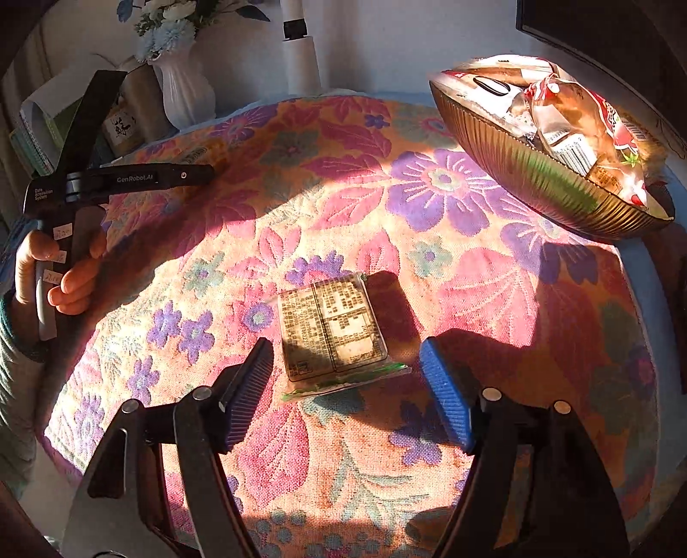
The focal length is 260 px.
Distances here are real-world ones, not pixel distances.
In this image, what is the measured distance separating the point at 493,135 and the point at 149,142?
1.814 feet

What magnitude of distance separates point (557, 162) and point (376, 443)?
0.167m

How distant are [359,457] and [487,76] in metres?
0.283

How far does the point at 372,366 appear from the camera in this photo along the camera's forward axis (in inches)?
4.25

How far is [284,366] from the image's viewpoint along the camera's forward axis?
0.411 ft

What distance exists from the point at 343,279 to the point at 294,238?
0.053 m

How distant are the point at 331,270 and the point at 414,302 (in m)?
0.052

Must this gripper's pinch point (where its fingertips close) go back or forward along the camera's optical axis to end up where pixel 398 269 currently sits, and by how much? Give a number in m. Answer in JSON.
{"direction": "forward", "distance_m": 0.024}

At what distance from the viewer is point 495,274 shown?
0.471ft

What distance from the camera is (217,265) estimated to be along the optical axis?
16.7cm

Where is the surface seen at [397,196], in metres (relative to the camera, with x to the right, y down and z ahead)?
(0.040, -0.059, 0.190)

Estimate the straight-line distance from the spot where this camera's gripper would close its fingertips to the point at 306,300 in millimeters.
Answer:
33

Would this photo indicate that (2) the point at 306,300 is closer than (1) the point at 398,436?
No

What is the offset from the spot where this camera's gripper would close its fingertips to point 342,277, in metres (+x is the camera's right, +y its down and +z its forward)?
(-0.002, -0.036, 0.015)

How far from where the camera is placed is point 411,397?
11.1cm

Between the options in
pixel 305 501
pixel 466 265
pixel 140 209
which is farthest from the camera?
pixel 140 209

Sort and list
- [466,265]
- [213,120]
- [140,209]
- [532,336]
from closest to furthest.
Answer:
[532,336] < [466,265] < [140,209] < [213,120]

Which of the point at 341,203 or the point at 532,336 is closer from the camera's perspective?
the point at 532,336

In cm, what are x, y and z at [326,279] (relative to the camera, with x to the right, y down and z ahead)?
(-1.0, 0.2, 14.9)

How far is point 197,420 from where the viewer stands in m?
0.059

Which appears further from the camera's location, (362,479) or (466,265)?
(466,265)

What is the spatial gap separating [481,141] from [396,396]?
0.529 ft

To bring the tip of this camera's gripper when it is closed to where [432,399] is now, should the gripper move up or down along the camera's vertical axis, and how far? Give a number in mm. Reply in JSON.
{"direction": "down", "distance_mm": 21}

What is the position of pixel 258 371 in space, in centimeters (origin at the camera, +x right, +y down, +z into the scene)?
(-3.3, 3.6, 9.3)

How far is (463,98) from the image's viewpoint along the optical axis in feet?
0.504

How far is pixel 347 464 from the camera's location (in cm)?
9.6

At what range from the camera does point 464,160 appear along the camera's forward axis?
21.7 cm
